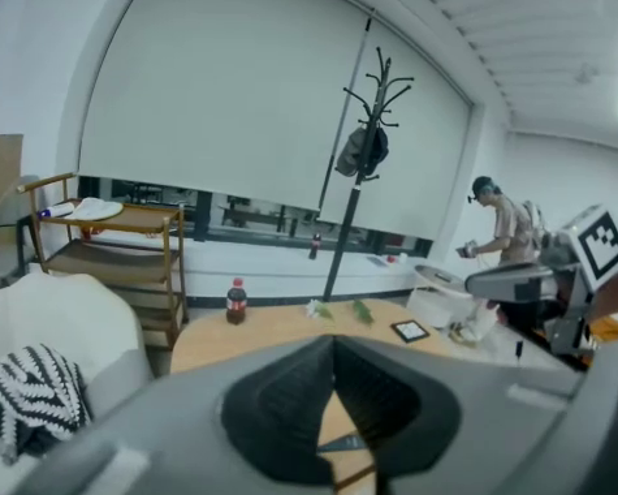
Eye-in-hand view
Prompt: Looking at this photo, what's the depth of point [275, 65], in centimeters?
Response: 98.6 centimeters

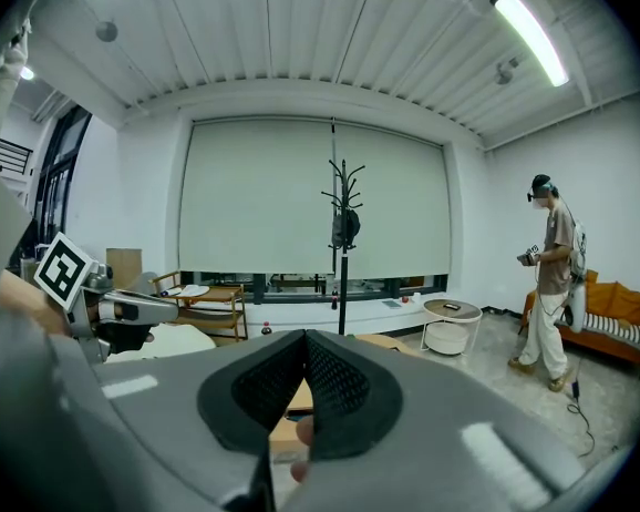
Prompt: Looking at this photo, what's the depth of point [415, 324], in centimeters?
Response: 184.1 centimeters

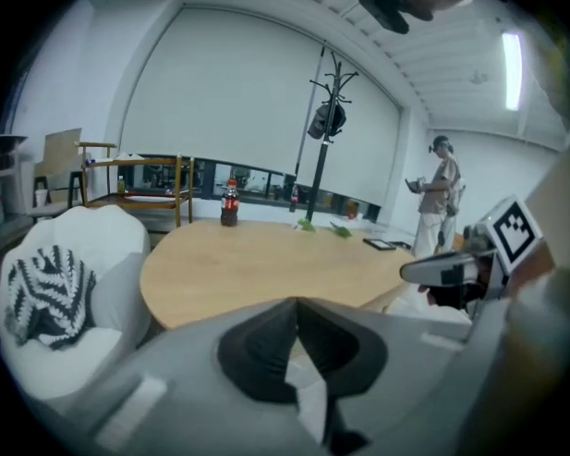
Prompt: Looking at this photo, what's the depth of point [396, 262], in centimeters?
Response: 42.4 centimeters

